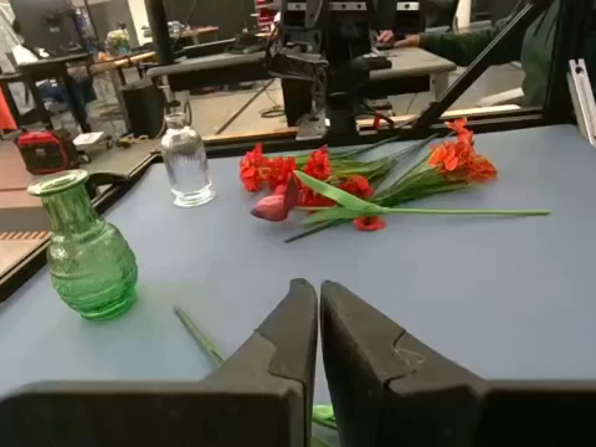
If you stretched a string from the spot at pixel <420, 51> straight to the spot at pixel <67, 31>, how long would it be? ~381cm
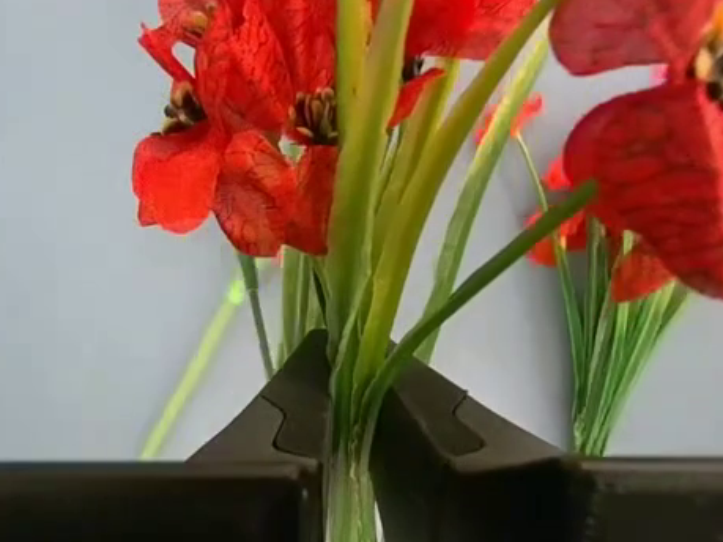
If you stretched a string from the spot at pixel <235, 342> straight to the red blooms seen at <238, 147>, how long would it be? ~22cm
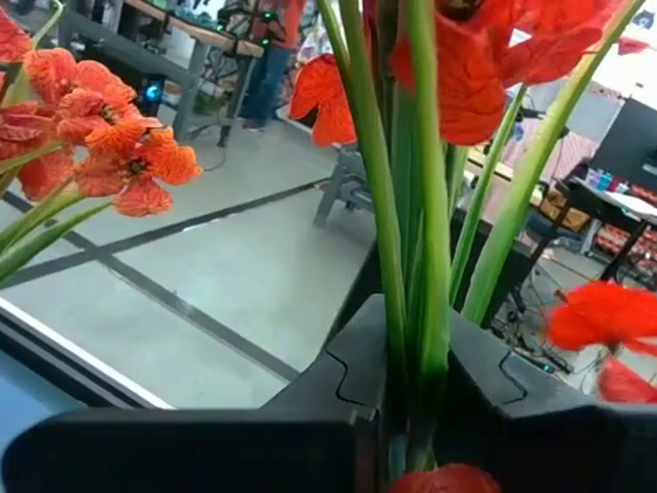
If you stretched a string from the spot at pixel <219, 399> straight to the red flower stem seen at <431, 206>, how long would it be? ~156cm
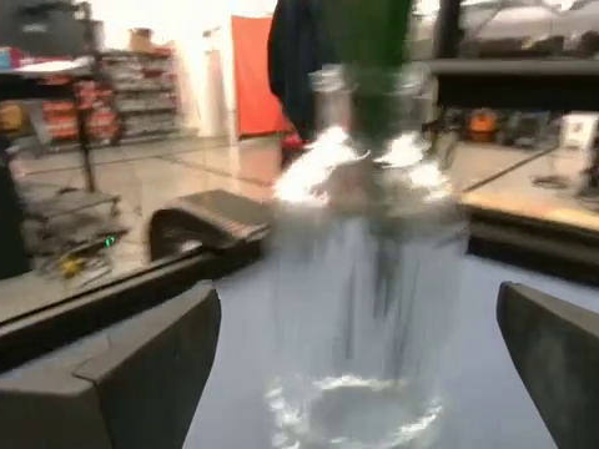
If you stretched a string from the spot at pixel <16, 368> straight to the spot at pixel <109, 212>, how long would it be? ~306cm
